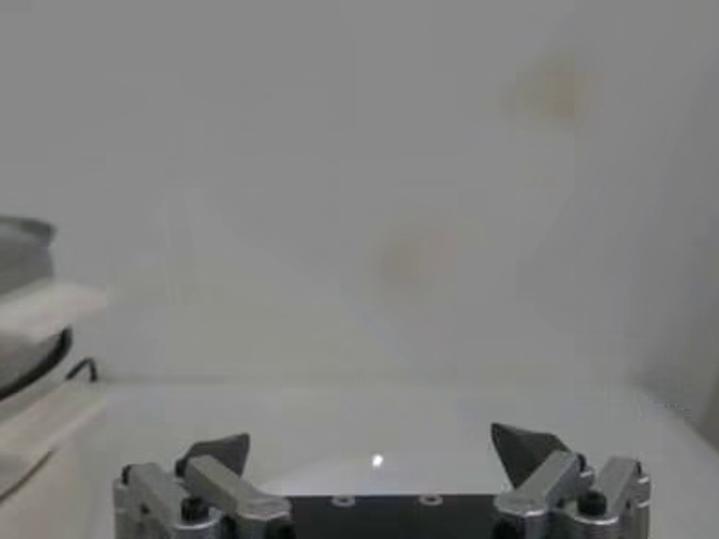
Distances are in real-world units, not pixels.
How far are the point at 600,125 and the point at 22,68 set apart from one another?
0.590 metres

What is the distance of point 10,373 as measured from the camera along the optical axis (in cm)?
31.8

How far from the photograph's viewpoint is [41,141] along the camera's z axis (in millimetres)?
619

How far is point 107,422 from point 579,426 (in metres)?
0.465

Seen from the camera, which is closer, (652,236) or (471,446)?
(471,446)

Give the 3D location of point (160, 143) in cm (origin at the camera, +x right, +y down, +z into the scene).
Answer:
(-20.6, -12.9, 62.3)

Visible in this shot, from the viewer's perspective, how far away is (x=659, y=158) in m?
0.645

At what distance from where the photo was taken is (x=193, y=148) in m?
0.624

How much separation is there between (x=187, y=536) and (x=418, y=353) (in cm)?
55.7

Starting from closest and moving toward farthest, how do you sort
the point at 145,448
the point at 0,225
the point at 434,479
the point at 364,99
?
the point at 0,225, the point at 434,479, the point at 145,448, the point at 364,99

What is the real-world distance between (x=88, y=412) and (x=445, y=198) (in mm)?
425

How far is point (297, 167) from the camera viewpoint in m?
0.632

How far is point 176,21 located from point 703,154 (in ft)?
1.828

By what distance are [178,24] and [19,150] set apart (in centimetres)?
21.2

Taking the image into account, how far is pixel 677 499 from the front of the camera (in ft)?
1.540

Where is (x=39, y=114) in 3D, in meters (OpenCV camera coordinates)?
(-0.327, -0.158, 0.613)

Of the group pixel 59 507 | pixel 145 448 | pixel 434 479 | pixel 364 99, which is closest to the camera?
pixel 59 507

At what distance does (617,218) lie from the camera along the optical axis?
65.8 centimetres

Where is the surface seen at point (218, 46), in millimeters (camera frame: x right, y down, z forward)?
(-140, -220, 604)

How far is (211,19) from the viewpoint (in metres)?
0.598

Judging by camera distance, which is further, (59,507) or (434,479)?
(434,479)

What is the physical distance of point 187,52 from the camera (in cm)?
60.4

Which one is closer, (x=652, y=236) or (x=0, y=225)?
(x=0, y=225)
